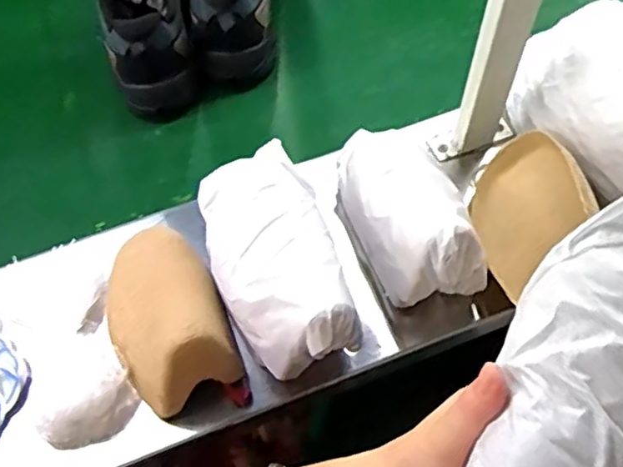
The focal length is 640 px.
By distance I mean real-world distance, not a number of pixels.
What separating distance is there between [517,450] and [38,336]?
44.8 cm

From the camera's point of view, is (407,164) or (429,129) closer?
(407,164)

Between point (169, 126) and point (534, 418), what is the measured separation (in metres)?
0.56

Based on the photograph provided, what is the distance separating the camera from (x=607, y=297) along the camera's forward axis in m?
0.32

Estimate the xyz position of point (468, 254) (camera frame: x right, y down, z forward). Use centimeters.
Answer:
(12.6, 1.7, 52.2)

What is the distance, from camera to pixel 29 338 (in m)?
0.59

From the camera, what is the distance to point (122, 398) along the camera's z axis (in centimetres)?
56.6

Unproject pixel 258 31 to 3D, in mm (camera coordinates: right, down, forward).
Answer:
(-61, -234, 745)

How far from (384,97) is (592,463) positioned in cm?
54.0

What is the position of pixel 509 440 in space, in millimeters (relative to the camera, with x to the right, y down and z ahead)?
(98, 102, 319)

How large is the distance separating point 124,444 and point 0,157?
0.38 meters

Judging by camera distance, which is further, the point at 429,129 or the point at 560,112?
the point at 429,129

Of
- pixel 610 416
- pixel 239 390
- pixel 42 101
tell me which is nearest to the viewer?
pixel 610 416

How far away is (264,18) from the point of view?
0.76m

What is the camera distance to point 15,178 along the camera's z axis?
710mm

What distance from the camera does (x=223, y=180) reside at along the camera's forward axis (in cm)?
56.7

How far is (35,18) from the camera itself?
2.877 feet

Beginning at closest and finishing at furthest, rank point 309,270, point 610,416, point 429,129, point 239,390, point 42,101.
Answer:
point 610,416 < point 309,270 < point 239,390 < point 429,129 < point 42,101

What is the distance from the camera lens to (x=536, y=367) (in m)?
0.33

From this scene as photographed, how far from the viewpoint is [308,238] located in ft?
1.68

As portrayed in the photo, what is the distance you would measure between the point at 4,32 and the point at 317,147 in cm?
47.5
